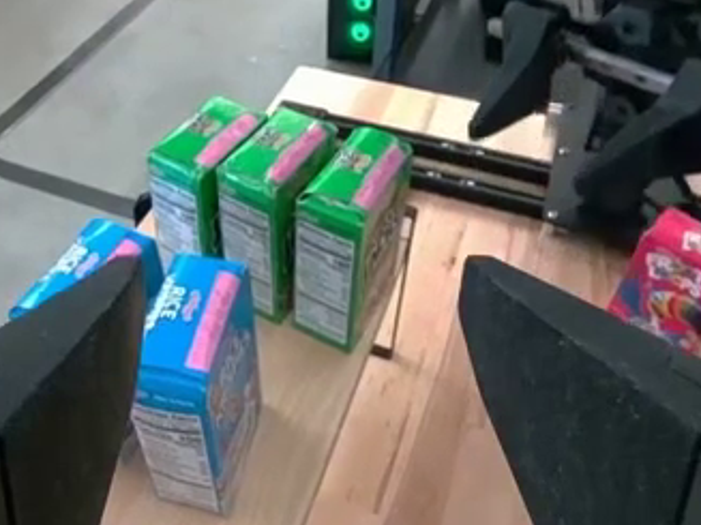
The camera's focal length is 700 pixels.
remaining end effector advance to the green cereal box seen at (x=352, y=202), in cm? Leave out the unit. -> 24.6
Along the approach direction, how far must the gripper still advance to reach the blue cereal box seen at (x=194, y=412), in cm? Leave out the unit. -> 15.2
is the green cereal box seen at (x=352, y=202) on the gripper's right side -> yes
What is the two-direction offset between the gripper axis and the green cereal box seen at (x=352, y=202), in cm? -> 4.4 right, then 8.8 down
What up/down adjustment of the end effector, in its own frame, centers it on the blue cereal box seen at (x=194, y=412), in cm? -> 14.8 down
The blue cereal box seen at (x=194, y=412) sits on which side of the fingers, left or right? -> left
